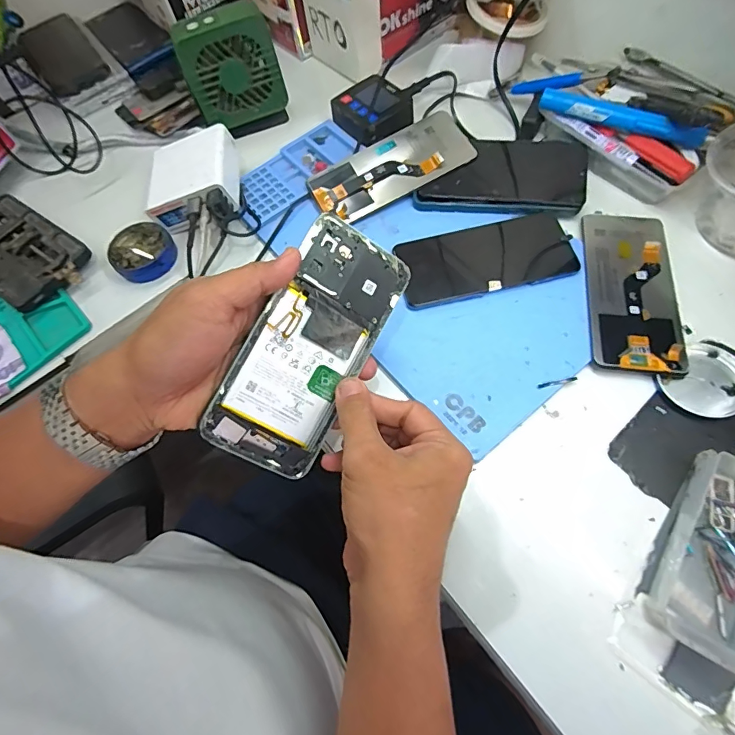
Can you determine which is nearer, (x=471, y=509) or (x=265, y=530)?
(x=471, y=509)

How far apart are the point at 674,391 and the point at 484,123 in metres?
0.35

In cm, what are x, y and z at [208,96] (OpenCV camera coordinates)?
(-16.8, -28.5, 46.9)

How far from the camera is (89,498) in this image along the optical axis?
44.7 cm

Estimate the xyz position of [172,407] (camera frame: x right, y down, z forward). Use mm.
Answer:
(-116, 24, 265)

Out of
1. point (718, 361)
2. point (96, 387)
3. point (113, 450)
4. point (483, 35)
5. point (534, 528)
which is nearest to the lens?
point (96, 387)

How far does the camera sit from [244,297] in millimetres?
253

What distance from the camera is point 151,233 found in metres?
0.46

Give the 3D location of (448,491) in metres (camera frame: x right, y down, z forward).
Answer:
(0.046, 0.070, 0.253)

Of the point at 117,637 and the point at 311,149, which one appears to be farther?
the point at 311,149

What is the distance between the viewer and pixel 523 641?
29.8cm

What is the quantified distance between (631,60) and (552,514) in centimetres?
45.5

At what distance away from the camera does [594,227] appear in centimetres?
42.5

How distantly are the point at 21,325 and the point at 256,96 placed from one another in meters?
0.34

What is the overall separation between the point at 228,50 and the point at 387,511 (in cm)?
46.9

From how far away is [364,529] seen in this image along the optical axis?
23.6cm

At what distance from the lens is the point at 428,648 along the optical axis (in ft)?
0.74

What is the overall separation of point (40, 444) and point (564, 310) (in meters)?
0.40

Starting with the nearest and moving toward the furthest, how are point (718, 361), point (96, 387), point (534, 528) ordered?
point (96, 387) → point (534, 528) → point (718, 361)

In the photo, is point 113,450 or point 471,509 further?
point 471,509

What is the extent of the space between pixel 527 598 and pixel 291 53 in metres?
0.65

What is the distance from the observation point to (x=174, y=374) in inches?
9.56

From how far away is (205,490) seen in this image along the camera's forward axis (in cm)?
51.4
